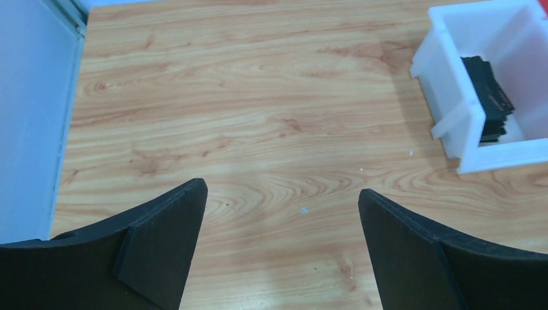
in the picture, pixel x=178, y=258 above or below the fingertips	below
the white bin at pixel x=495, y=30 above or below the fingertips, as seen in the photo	above
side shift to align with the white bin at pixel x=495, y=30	26 cm right
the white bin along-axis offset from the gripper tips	26 cm
